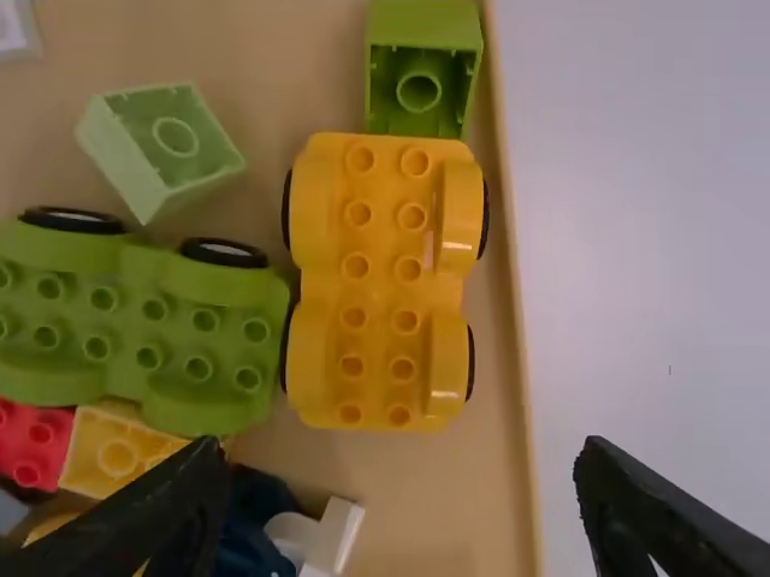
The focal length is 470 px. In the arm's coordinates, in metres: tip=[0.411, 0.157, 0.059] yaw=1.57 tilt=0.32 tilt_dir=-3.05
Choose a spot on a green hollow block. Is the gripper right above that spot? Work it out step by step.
Green hollow block: at (424, 42)
Spot straight below the gripper: (402, 378)
Gap right in the image ≈ 0.006 m
Gap up in the image ≈ 0.099 m
Image right, in the arm's axes = (cos(yaw), sin(yaw)) = (cos(1.57), sin(1.57)) = (0.001, 1.000)
Image up, in the arm's axes = (-sin(yaw), cos(yaw)) = (-1.000, 0.001)
Move = gap right × image right + gap up × image up = 0.006 × (0.001, 1.000) + 0.099 × (-1.000, 0.001) = (-0.099, 0.006) m
New position = tip + move = (0.411, 0.157) + (-0.099, 0.006) = (0.312, 0.163) m
Length of the move = √((-0.099)² + 0.006²) = 0.099 m
Lined up (within 0.02 m)? 0.099 ≥ 0.02, so no
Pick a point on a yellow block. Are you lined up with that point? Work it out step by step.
Yellow block: at (386, 209)
Spot straight below the gripper: (402, 378)
Gap right in the image ≈ -0.005 m
Gap up in the image ≈ 0.053 m
Image right, in the arm's axes = (cos(yaw), sin(yaw)) = (cos(1.57), sin(1.57)) = (0.001, 1.000)
Image up, in the arm's axes = (-sin(yaw), cos(yaw)) = (-1.000, 0.001)
Move = gap right × image right + gap up × image up = -0.005 × (0.001, 1.000) + 0.053 × (-1.000, 0.001) = (-0.053, -0.005) m
New position = tip + move = (0.411, 0.157) + (-0.053, -0.005) = (0.358, 0.152) m
Length of the move = √((-0.053)² + (-0.005)²) = 0.053 m
Lined up (within 0.02 m)? 0.053 ≥ 0.02, so no
